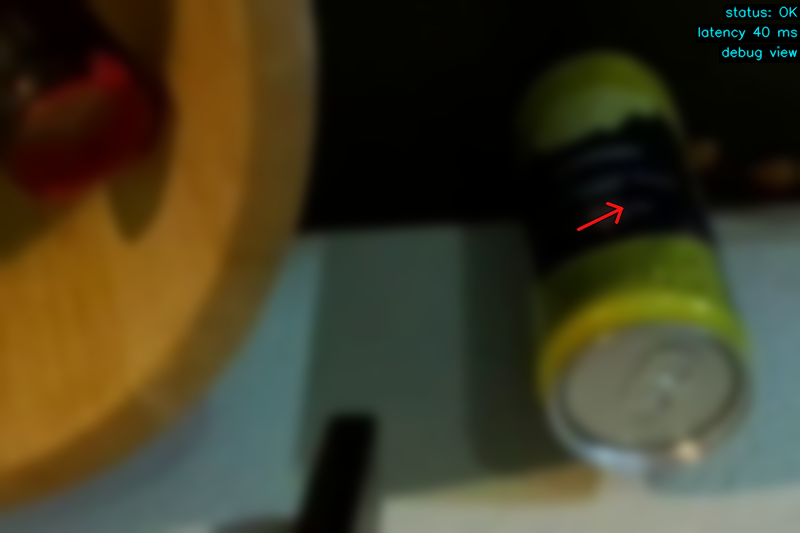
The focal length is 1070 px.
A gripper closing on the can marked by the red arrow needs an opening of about 50 mm.
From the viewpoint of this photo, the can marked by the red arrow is 296 mm away.
